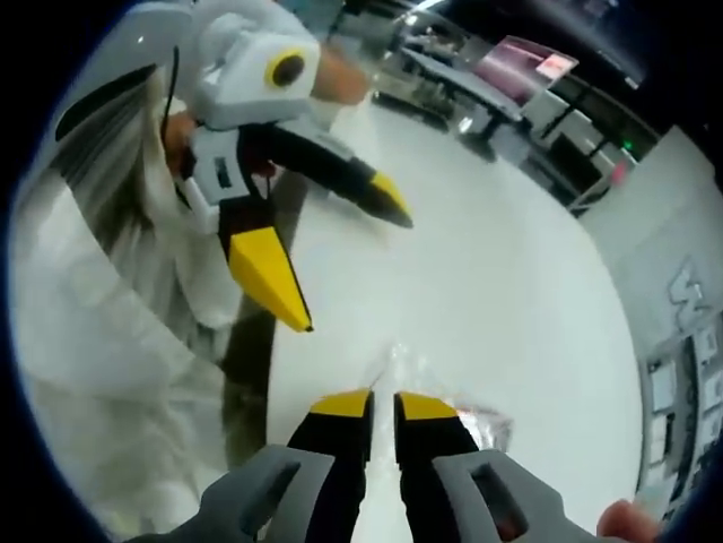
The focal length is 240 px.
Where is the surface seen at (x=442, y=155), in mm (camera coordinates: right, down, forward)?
(110, -206, 347)

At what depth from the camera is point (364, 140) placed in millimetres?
274

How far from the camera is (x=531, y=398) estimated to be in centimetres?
18.0

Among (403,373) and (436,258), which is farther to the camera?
(436,258)

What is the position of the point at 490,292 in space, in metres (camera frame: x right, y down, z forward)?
(0.117, 0.012, 0.224)

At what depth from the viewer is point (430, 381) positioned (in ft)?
0.501

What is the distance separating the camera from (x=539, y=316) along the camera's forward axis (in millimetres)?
245

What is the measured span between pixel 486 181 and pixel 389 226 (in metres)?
0.278

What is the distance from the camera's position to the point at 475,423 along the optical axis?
132 mm

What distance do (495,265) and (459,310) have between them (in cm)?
9.7

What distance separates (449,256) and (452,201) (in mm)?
96

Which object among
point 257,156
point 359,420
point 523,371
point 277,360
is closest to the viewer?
point 359,420

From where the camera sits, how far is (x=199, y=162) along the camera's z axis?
0.090 metres

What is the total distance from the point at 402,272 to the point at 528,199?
0.452 meters

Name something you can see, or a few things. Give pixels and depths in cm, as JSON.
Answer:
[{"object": "resealable bag", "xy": [489, 430], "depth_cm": 13.1}]

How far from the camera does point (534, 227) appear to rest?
37.7 centimetres

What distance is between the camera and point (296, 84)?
4.31 inches

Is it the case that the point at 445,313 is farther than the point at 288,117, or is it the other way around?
the point at 445,313
